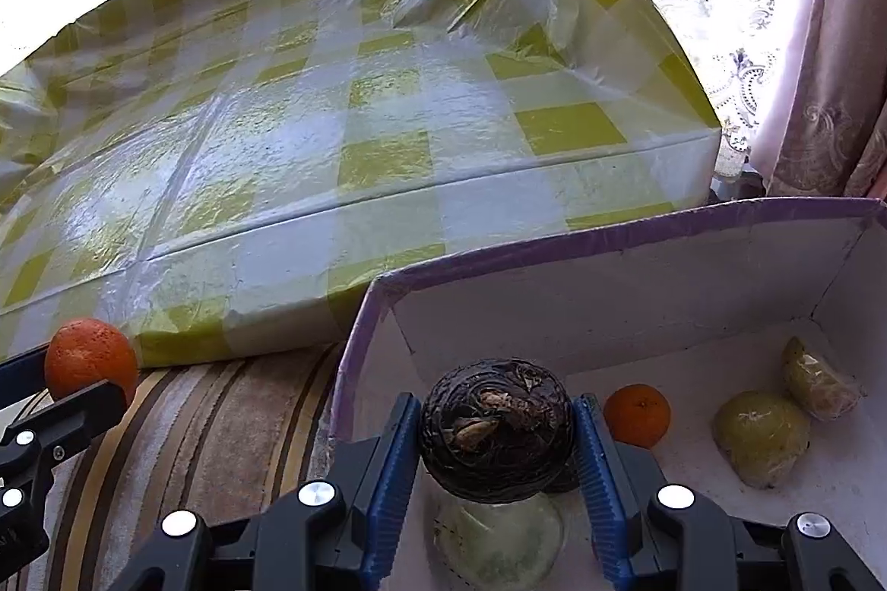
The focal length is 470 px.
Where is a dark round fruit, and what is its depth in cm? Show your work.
Pixel: (495, 420)
Edge pixels: (421, 433), (571, 429)
Apparent size = √((571 - 421)² + (433 - 429)²) = 150 px
Actual size ≈ 3.7 cm
Distance = focal length · actual size / apparent size = 470 · 3.7 / 150 = 11.6 cm
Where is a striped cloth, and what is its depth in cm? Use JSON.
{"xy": [216, 440], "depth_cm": 16.2}
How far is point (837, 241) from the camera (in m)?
0.234
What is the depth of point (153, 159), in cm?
32.3
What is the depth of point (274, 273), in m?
0.212
